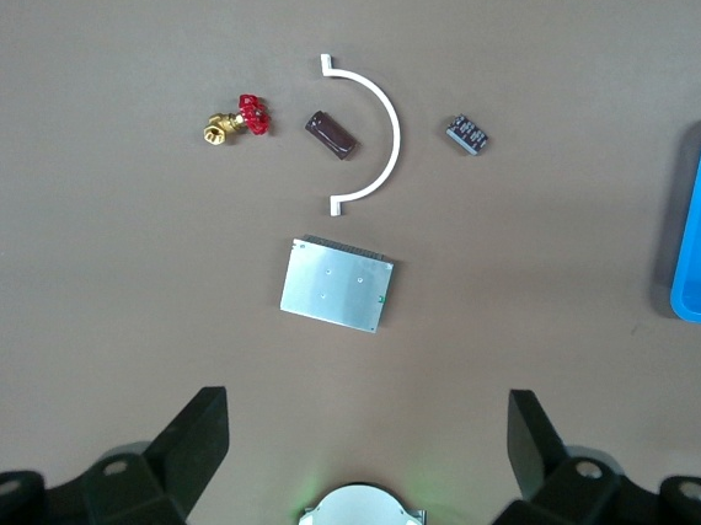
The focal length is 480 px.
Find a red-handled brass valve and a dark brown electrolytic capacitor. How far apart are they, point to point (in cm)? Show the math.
Red-handled brass valve: pixel (250, 116), depth ≈ 56.7 cm
Dark brown electrolytic capacitor: pixel (321, 126), depth ≈ 59.2 cm
Gap across the image ≈ 8.1 cm
Depth gap = 59.2 − 56.7 = 2.5 cm
Straight-line distance = √(gap across the image² + depth gap²) = √(8.1² + 2.5²) = 8.5 cm
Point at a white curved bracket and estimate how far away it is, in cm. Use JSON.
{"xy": [328, 70], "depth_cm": 57.7}
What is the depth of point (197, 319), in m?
0.669
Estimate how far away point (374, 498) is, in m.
0.701
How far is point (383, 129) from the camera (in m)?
0.609
